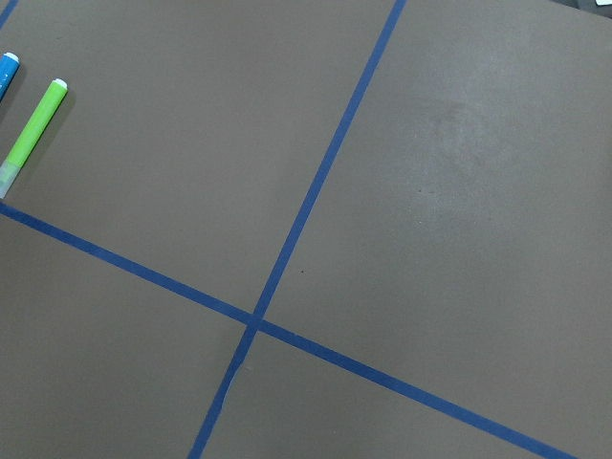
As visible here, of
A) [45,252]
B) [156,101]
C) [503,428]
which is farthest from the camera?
[156,101]

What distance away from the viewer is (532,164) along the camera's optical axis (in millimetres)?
405

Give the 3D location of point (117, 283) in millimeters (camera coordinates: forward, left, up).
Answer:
(410, 176, -52)

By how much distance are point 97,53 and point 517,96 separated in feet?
1.418

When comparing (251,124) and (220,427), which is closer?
(220,427)

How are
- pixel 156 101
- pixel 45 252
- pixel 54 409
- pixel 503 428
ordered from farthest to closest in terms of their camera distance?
pixel 156 101 > pixel 45 252 > pixel 54 409 > pixel 503 428

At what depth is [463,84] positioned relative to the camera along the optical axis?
0.429 metres

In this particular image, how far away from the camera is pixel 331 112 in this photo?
0.433 m

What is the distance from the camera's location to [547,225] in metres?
0.392

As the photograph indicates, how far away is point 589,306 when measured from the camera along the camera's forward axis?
37.3cm

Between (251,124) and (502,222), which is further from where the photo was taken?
(251,124)

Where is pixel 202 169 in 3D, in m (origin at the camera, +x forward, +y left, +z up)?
(0.429, 0.101, 0.057)

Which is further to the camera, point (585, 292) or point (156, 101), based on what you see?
point (156, 101)

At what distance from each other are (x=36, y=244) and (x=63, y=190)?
57mm

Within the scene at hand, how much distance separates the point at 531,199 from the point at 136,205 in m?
0.368

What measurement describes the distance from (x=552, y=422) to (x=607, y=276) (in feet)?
0.432

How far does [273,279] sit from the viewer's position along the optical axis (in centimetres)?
39.9

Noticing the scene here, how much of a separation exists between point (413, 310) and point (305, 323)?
0.311 feet

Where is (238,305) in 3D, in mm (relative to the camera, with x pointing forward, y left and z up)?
(396, 61, -70)

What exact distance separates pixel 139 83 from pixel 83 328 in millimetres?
249

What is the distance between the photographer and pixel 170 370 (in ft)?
1.271

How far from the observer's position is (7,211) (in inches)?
17.09

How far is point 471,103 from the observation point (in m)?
0.424
